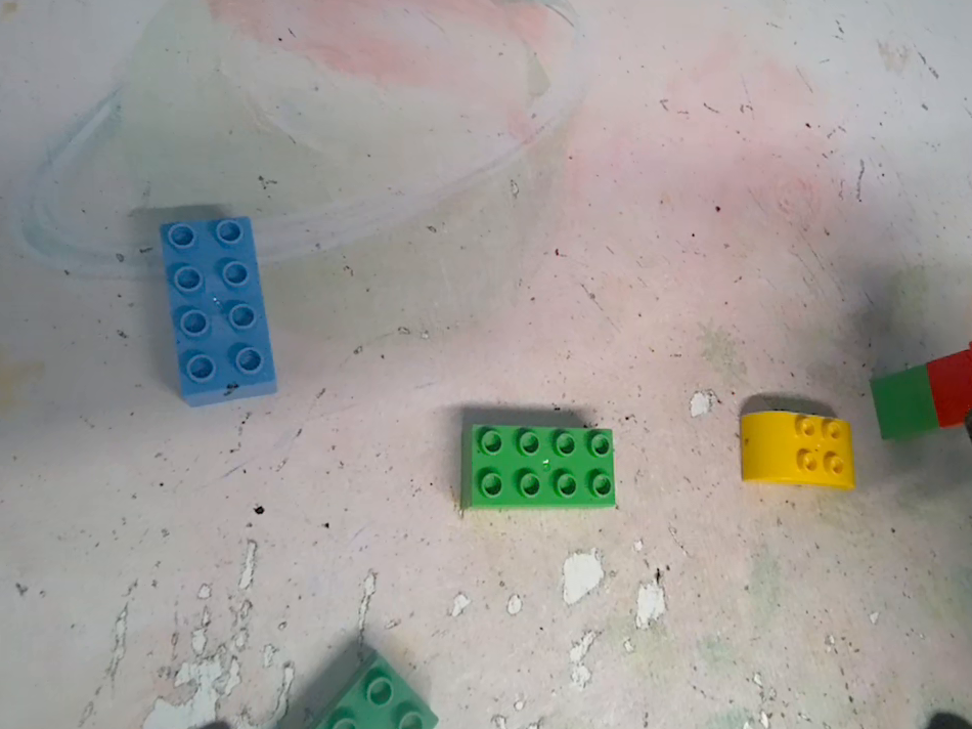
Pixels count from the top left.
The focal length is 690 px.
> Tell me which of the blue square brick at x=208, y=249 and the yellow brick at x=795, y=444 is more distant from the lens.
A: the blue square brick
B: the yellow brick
B
